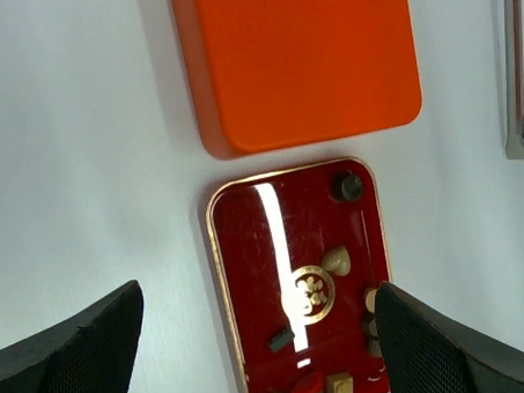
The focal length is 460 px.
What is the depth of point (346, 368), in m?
0.45
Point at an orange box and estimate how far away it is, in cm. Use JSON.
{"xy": [299, 54], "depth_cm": 34.3}
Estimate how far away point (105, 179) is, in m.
0.36
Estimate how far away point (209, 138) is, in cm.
36.2
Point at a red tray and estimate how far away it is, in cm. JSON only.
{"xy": [273, 222], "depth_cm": 41.1}
